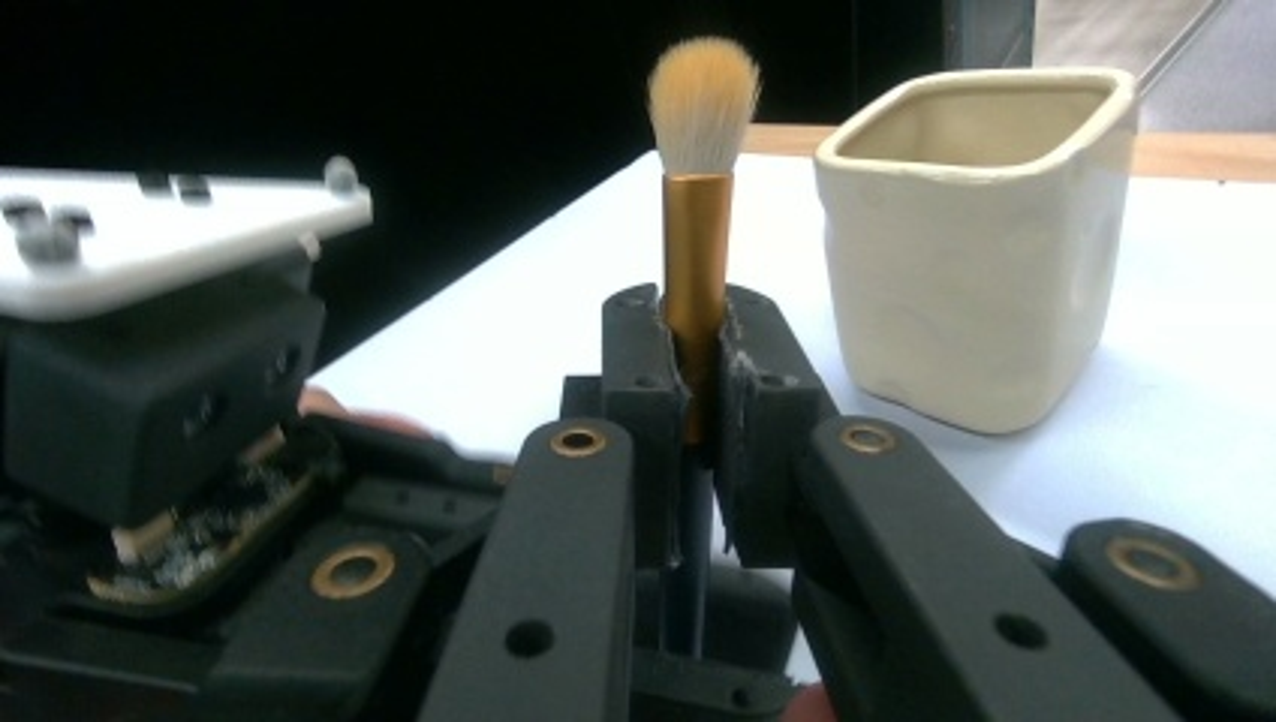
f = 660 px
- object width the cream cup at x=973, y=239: 10 cm
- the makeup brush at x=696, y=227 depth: 10 cm
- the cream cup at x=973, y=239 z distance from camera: 19 cm
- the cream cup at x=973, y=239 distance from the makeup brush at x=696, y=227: 13 cm
